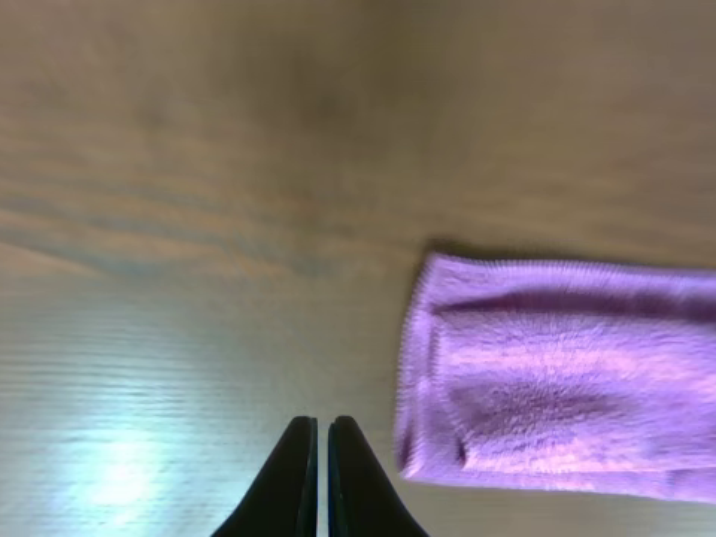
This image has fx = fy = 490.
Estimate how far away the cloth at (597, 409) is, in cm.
26.0
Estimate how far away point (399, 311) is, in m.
0.23
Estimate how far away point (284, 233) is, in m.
0.22
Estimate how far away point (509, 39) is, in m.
0.23
